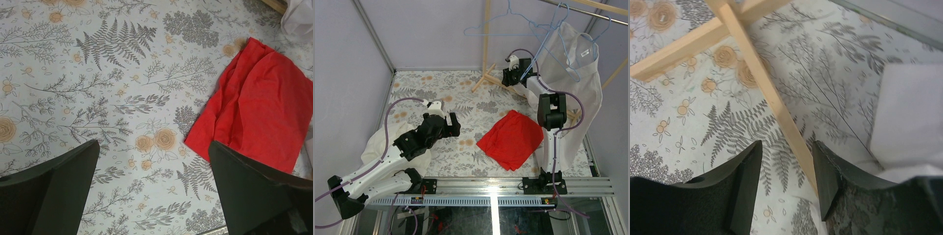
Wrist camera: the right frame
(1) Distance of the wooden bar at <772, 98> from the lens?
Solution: 17.9 centimeters.
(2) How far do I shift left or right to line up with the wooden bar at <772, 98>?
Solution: 1.5 centimeters left.
